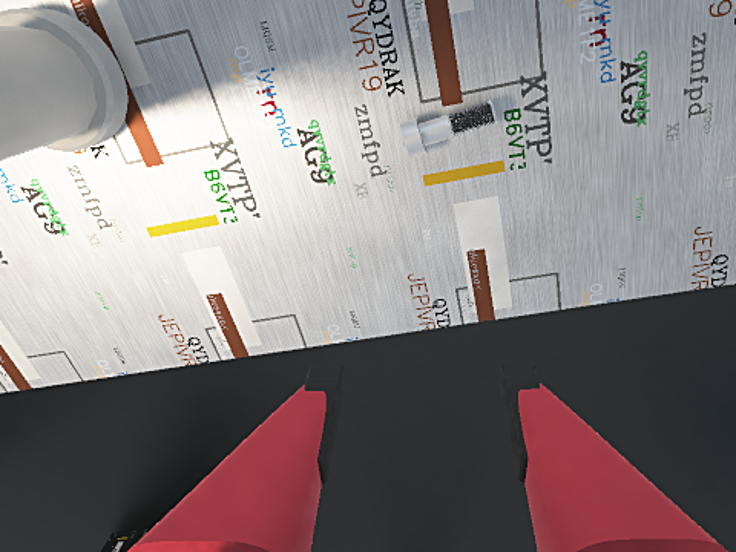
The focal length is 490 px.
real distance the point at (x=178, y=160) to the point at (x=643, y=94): 33.6 cm
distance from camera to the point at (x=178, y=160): 37.9 cm
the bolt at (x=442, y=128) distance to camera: 32.4 cm
